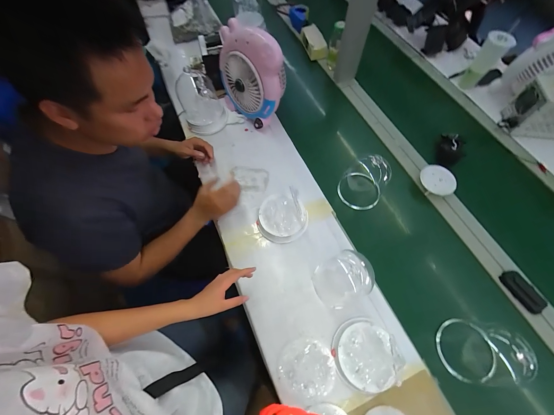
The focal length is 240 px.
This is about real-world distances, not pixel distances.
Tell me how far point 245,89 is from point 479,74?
0.85 metres

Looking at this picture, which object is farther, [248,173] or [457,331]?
[248,173]

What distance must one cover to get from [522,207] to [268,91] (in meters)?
0.88

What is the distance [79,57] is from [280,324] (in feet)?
2.14

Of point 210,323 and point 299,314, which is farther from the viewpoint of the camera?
point 210,323

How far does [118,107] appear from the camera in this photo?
1.360 ft

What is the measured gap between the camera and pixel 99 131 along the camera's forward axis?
0.46 metres

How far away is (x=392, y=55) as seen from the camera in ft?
3.01

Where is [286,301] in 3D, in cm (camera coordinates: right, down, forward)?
(2.5, 25.1, 64.8)

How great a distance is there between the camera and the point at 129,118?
0.44m

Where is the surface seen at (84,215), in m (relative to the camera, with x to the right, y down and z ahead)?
(-0.377, 0.015, 0.477)

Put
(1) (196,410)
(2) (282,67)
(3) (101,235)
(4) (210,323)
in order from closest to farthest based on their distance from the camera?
(1) (196,410) → (3) (101,235) → (2) (282,67) → (4) (210,323)

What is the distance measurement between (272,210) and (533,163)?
900 millimetres

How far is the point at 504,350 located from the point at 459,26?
109.3 centimetres

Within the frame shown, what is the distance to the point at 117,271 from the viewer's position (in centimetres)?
59.5

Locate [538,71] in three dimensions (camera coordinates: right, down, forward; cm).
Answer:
(83.3, -43.3, 77.7)

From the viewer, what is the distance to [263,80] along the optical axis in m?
0.74

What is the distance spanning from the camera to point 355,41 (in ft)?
2.73

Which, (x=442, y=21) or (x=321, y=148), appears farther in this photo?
(x=321, y=148)

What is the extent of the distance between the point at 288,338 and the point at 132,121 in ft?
1.94

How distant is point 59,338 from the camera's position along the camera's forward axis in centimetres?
28.1

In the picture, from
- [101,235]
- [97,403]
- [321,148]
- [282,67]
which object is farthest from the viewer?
[321,148]

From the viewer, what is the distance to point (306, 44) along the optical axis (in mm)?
1043
